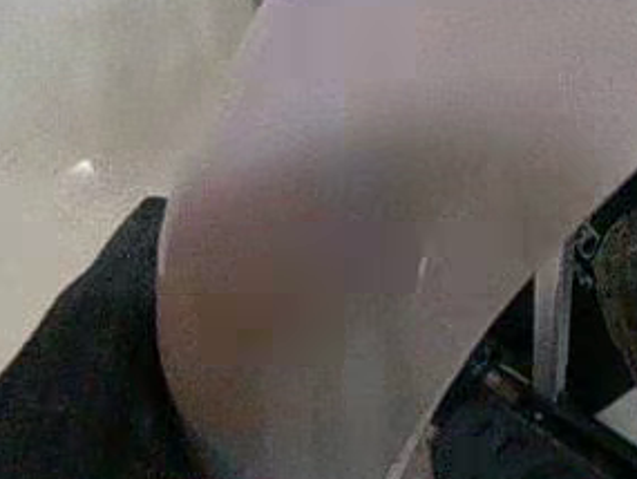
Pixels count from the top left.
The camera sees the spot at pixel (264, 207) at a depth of 6 cm.
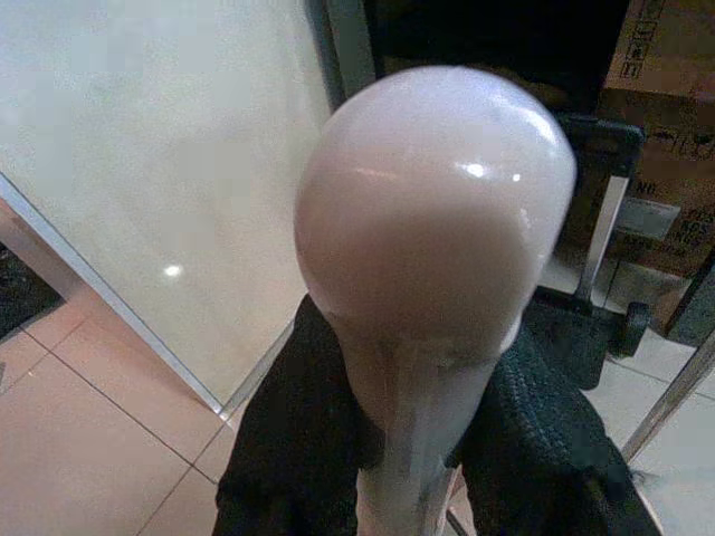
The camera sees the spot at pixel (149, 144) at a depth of 61 cm.
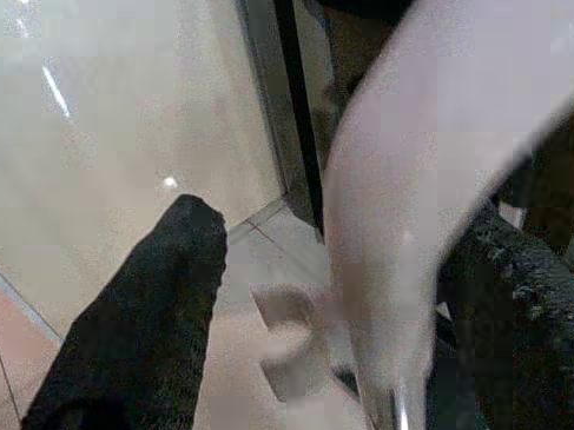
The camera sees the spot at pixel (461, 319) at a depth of 9 cm.
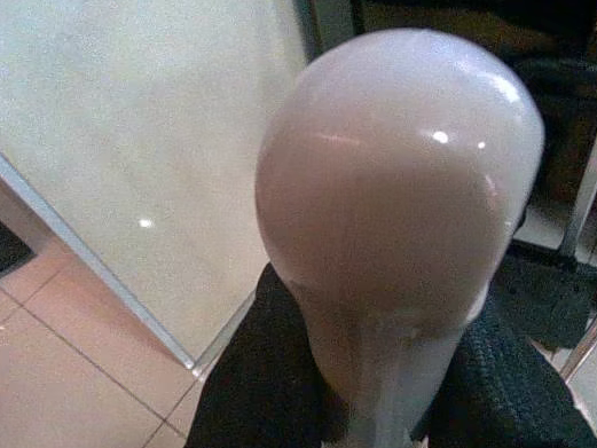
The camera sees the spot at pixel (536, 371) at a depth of 6 cm.
